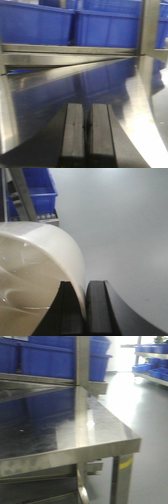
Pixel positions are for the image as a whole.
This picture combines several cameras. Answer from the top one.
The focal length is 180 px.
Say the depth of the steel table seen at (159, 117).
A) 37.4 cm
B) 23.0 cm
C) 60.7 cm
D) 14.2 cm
A
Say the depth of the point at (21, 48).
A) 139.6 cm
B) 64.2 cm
B
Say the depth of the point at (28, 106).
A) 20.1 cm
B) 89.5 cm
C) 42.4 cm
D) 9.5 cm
C
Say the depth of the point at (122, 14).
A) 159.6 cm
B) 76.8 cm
B
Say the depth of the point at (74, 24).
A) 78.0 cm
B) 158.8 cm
A
